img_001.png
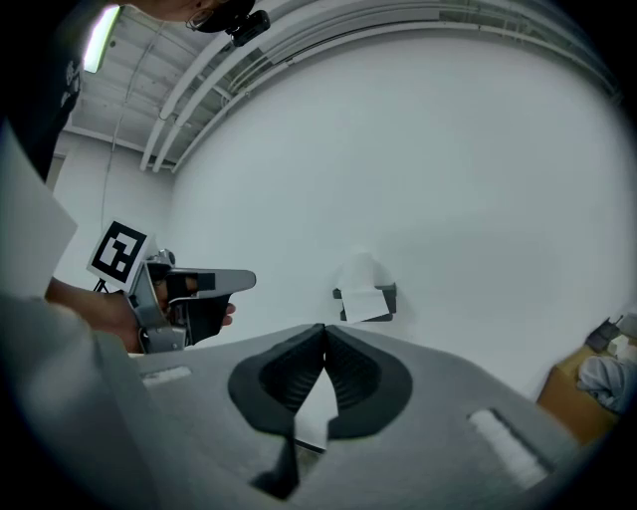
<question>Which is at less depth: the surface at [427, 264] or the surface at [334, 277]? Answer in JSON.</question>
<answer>{"value": "surface at [427, 264]"}</answer>
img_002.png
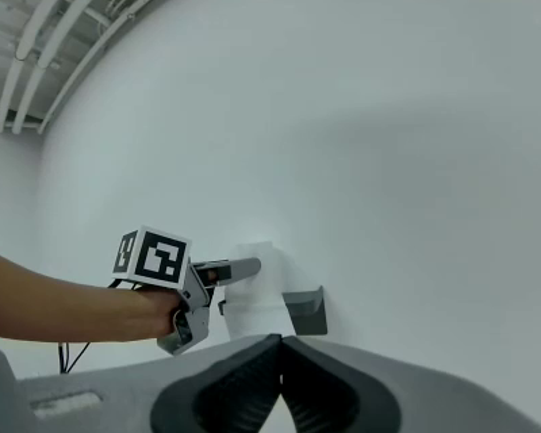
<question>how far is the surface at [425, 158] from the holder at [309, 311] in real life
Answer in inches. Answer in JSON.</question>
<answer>{"value_in": 12.9}</answer>
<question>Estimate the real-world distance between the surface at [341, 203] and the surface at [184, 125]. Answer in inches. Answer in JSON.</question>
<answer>{"value_in": 18.0}</answer>
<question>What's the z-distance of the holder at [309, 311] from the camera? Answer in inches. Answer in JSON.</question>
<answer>{"value_in": 10.6}</answer>
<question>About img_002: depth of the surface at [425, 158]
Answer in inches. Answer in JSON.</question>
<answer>{"value_in": 12.0}</answer>
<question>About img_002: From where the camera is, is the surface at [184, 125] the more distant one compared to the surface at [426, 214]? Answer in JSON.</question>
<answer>{"value": true}</answer>
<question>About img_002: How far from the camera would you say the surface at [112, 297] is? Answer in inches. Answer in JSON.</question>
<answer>{"value_in": 7.4}</answer>
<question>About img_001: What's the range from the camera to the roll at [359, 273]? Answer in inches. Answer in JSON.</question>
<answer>{"value_in": 18.4}</answer>
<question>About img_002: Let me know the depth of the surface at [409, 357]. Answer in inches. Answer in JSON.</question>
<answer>{"value_in": 10.9}</answer>
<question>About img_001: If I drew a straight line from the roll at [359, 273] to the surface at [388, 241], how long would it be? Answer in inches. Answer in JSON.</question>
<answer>{"value_in": 5.3}</answer>
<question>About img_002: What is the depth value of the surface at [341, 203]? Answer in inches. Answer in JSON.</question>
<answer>{"value_in": 13.9}</answer>
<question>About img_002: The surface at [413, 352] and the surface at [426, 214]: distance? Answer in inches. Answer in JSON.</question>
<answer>{"value_in": 9.9}</answer>
